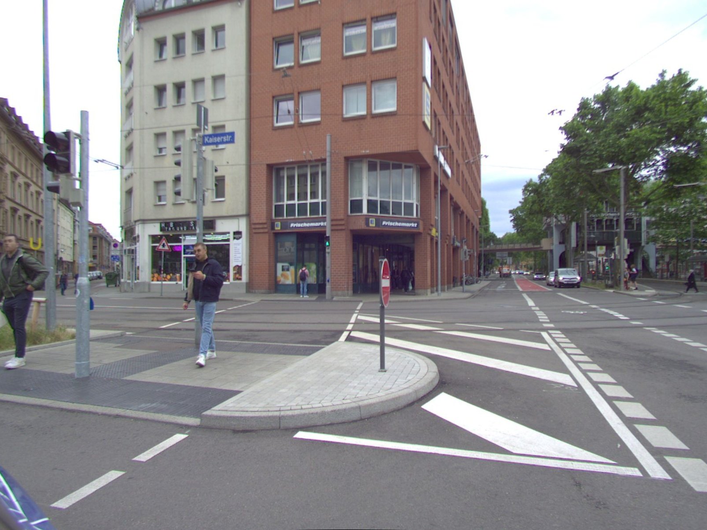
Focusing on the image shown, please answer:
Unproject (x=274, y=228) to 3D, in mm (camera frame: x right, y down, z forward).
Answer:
(-4545, -2065, 25325)

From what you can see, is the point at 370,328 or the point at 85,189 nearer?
the point at 85,189

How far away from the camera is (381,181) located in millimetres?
24625

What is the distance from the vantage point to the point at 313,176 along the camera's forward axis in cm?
2785

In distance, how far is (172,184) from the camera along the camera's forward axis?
27270 mm

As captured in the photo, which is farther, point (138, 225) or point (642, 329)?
point (138, 225)

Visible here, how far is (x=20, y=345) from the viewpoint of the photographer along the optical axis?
21.3ft

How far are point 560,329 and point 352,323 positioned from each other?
17.1 ft

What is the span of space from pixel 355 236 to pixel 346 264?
3.65 m

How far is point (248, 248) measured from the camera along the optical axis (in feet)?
84.3

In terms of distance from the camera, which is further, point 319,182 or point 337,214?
point 319,182

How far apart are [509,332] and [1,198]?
4804 centimetres

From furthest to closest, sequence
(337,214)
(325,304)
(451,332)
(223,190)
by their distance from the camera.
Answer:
(223,190)
(337,214)
(325,304)
(451,332)

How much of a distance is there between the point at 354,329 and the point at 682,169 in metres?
31.1

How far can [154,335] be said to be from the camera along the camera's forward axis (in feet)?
32.6

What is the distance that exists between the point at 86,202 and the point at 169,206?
22.8 meters

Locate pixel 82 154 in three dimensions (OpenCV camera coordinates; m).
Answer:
(-3.61, -1.43, 5.85)

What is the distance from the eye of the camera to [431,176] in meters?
25.9

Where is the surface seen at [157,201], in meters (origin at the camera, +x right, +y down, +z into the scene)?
(-12.44, -3.91, 27.96)

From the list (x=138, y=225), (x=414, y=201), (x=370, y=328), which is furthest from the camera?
(x=138, y=225)

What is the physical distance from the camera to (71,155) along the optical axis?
220 inches

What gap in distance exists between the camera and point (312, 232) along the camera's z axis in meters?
24.9

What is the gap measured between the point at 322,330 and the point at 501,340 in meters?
4.15
